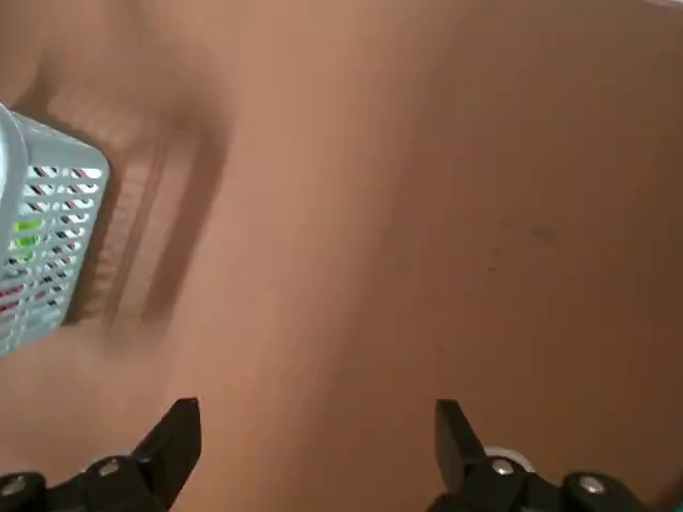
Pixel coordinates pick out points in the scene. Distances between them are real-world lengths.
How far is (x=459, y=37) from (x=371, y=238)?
242mm

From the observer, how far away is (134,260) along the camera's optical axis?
0.538 meters

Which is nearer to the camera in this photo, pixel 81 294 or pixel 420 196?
pixel 420 196

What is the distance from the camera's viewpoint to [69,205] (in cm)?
46.9

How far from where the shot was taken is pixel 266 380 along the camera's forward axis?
54.1 cm

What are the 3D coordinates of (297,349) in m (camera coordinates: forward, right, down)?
(0.530, -0.056, 0.119)

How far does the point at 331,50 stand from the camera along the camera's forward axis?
473mm

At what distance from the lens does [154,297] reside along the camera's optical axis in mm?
543

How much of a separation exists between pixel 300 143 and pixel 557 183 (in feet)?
0.974

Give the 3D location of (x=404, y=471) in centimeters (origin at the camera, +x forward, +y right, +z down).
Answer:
(53.8, 8.3, 28.2)

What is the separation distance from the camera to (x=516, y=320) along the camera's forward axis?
0.493 m

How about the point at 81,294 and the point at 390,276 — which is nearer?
the point at 390,276

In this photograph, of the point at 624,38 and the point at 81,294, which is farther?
the point at 81,294

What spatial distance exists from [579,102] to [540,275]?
0.195 m

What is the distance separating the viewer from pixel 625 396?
1.611ft

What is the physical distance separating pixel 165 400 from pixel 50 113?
39.9 cm

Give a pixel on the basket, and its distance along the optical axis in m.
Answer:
[46, 246], 0.459 m

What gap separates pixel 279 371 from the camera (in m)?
0.537
